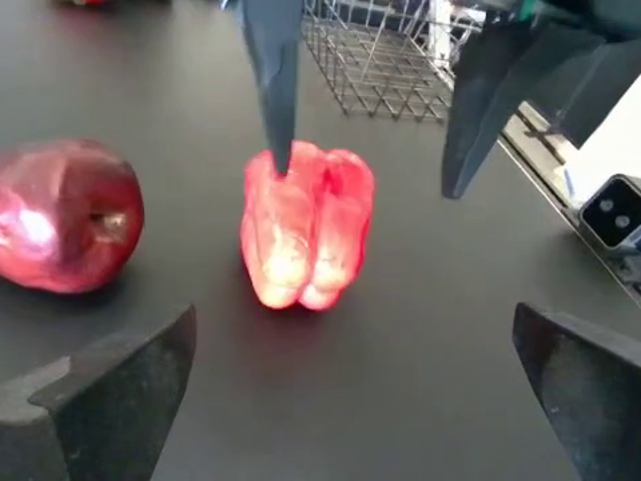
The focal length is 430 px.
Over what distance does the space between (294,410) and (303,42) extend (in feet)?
1.356

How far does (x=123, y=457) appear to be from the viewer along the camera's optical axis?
74 millimetres

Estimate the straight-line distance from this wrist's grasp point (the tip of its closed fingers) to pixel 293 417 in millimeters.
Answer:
94

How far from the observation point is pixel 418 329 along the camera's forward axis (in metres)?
0.234

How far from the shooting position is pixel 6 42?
330 mm

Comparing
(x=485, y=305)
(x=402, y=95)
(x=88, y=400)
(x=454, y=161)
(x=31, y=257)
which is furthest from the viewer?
(x=402, y=95)

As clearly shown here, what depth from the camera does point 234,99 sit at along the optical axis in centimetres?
35.4

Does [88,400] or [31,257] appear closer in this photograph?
[88,400]

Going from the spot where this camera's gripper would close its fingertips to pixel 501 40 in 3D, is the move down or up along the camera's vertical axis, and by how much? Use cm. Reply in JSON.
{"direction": "up", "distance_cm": 10.1}

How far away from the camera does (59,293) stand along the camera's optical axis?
0.195m

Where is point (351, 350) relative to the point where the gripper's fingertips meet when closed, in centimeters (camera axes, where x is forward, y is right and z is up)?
(10.4, 0.6, -3.4)

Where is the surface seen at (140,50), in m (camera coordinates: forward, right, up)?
(0.375, -0.157, 0.166)

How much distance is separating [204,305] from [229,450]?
6.9 cm

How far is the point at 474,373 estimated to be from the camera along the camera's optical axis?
8.79 inches

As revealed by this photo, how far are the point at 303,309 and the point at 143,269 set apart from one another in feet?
0.273

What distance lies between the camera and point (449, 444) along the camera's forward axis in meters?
0.193

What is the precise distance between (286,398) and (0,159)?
14.9cm

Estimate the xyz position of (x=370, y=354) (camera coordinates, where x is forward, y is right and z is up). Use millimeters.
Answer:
(215, 25, -57)

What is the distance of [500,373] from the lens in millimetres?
228

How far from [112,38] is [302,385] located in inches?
13.86

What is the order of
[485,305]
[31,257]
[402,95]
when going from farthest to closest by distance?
1. [402,95]
2. [485,305]
3. [31,257]

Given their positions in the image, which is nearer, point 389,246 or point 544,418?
point 544,418

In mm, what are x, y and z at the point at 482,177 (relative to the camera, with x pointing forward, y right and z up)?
(368, 138, 54)

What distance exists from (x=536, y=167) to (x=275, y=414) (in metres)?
0.346

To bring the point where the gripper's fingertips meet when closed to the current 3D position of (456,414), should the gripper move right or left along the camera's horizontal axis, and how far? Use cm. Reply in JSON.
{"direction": "right", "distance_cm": 5.5}

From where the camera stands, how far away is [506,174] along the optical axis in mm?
383

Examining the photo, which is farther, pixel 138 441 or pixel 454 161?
pixel 454 161
